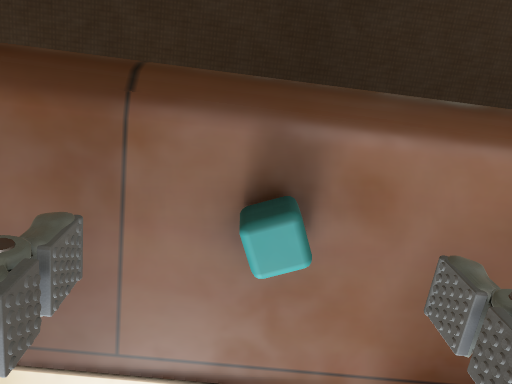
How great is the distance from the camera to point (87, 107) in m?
0.169

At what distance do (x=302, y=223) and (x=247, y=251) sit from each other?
2.3cm

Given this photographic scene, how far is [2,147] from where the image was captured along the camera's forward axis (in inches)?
6.79

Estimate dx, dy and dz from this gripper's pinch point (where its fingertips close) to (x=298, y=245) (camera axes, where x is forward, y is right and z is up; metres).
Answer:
(0.015, 0.014, 0.005)

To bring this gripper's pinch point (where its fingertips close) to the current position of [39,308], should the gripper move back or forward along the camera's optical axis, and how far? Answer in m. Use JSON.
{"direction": "back", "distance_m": 0.034}

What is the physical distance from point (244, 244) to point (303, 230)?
0.022 meters

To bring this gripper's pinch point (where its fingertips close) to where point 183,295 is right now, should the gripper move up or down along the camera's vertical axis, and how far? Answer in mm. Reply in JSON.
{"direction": "down", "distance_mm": 21}

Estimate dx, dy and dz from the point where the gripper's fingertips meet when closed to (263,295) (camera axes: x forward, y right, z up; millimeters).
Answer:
(48, 1, -21)

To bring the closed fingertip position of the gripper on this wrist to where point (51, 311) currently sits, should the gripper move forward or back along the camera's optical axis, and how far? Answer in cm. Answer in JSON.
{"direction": "back", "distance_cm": 2.4}

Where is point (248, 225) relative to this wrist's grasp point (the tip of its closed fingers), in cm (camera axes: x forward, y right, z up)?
(1.4, -0.5, 1.2)

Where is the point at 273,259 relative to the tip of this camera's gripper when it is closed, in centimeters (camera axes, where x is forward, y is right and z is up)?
(1.6, 0.5, -0.1)

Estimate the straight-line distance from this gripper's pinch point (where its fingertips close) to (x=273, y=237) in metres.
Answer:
0.016

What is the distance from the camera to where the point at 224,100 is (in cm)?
17.2

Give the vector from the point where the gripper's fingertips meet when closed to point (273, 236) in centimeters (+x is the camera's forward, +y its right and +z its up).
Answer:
(1.3, 0.4, 0.8)

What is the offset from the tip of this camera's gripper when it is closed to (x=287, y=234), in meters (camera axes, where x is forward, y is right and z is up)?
(0.013, 0.010, 0.009)

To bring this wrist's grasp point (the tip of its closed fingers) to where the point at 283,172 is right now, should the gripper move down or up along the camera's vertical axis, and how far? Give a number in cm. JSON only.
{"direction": "up", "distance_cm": 3.2}

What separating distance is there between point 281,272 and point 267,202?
0.093 ft

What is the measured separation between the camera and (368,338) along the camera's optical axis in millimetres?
205

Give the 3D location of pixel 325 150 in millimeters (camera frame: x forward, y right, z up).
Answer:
(176, 28, 16)

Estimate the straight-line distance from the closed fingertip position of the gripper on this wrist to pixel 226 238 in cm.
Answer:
4.2
